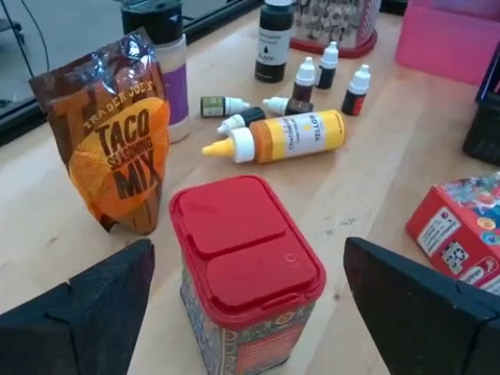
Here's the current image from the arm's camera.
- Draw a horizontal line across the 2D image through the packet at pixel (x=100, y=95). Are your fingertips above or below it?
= below
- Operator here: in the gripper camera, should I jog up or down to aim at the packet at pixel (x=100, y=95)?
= up
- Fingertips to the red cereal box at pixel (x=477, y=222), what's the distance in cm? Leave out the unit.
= 15.5
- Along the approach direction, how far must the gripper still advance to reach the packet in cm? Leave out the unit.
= 7.3
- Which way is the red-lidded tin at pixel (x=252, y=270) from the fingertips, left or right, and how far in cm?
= right 0.3
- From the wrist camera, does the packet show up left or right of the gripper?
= left
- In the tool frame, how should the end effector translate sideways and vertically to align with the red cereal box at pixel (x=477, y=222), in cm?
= right 13.5, down 2.4
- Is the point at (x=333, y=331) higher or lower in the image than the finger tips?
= lower
